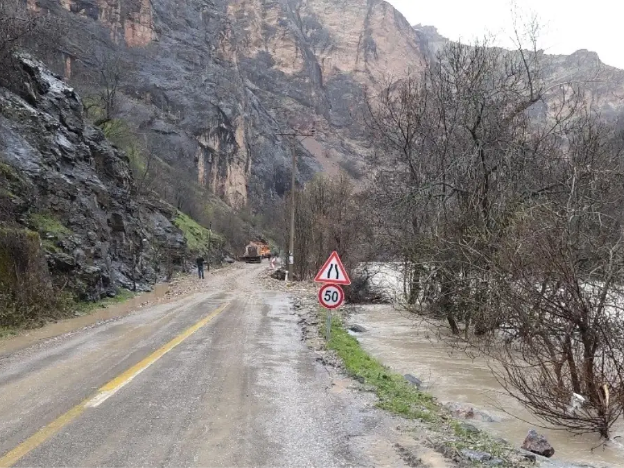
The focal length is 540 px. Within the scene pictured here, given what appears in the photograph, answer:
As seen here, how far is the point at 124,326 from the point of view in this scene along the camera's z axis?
42.5 ft

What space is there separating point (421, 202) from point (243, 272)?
31952mm

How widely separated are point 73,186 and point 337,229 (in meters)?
14.8

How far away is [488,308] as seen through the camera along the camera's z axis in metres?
10.2

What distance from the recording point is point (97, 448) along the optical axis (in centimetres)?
458

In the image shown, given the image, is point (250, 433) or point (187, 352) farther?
point (187, 352)

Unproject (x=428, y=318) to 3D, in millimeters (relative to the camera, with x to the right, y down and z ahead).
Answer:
(3399, 2477, 15971)

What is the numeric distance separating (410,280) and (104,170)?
15776mm

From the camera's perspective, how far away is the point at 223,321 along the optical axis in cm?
1441

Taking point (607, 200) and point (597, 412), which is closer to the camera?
point (597, 412)

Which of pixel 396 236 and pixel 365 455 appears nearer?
pixel 365 455

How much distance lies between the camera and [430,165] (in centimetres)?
1732

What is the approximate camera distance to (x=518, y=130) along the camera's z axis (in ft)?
45.7

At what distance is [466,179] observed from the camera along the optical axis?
45.6ft

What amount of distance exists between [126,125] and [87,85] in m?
10.5

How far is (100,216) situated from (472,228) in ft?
50.5

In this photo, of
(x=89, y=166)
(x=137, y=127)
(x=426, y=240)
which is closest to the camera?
(x=426, y=240)

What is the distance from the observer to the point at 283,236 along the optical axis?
169 ft

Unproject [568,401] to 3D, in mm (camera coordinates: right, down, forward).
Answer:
(3145, 2055, 6695)

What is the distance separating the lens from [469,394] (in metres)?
8.72

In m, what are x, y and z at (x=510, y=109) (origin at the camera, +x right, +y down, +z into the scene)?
(5.10, -3.21, 14.03)

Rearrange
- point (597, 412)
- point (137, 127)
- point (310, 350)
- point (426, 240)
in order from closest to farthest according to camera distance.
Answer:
1. point (597, 412)
2. point (310, 350)
3. point (426, 240)
4. point (137, 127)

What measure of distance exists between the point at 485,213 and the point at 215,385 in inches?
323
